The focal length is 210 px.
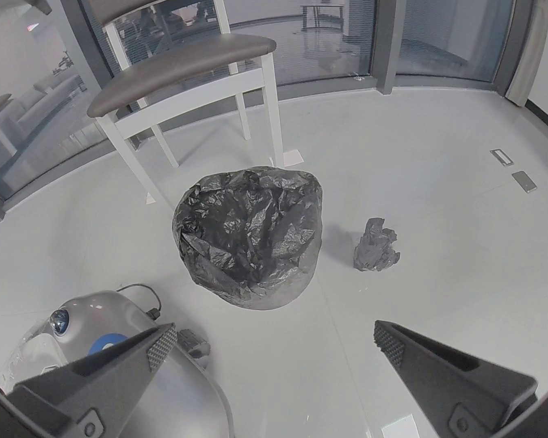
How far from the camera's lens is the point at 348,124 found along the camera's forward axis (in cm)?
88.7

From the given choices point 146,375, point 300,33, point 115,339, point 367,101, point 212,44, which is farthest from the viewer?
point 367,101

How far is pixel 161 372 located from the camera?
213 mm

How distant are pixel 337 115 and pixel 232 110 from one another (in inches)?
21.61

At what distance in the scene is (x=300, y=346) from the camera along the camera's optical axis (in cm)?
42.6

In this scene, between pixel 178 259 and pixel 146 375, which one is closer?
pixel 146 375

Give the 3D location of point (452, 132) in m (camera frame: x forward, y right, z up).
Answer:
(0.815, 0.897, 0.437)

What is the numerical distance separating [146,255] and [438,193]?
0.998 meters

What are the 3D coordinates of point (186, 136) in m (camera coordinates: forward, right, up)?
(0.971, -0.437, 0.413)

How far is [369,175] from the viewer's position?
693 millimetres

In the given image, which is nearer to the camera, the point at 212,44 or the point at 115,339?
the point at 115,339

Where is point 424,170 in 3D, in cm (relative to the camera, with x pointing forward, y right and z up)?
(68.4, 56.8, 18.5)

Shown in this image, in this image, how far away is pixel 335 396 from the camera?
35.4 cm

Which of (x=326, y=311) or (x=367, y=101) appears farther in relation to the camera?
(x=367, y=101)

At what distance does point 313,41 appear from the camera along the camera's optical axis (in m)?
0.906

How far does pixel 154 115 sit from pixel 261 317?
49.6 cm

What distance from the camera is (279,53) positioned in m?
0.934

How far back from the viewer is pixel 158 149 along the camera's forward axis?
94.8 centimetres

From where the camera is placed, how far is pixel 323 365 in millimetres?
396

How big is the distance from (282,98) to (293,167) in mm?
572

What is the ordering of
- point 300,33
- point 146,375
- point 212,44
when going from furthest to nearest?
point 300,33 > point 212,44 > point 146,375

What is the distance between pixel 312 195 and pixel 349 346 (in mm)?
347

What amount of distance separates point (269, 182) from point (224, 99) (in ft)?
2.977
